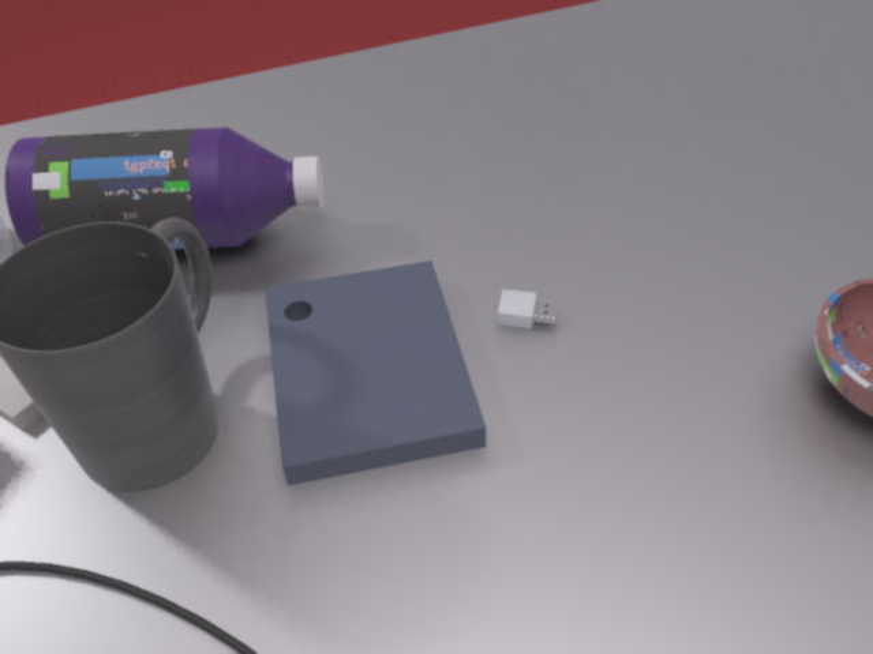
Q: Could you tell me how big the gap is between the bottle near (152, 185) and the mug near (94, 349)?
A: 4.6 centimetres.
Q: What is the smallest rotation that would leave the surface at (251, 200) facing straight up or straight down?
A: 77 degrees.
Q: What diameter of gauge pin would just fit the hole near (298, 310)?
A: 1.5 centimetres.
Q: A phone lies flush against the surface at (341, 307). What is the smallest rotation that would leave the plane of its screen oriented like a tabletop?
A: 0 degrees.
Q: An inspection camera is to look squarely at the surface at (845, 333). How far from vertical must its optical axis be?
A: 46 degrees.
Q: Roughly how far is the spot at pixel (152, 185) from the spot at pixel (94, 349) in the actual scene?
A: 16.5 centimetres.
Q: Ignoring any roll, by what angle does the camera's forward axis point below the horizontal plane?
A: 45 degrees.
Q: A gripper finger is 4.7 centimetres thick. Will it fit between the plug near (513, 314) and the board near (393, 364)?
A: No.
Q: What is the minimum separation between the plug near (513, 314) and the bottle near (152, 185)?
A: 11.7 centimetres.
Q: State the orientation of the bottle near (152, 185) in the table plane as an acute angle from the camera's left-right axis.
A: 3 degrees.
